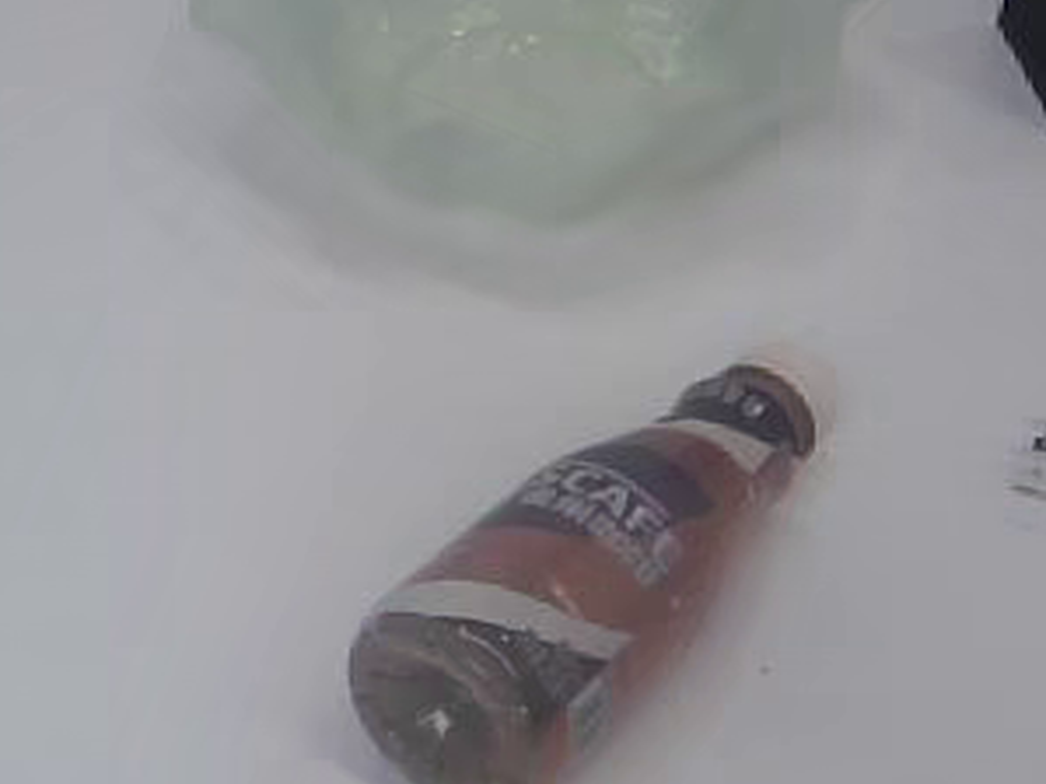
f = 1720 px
From the image, the width of the coffee @ [578, 593] is estimated at 5.5 cm.
The coffee @ [578, 593] is at a depth of 38.4 cm.
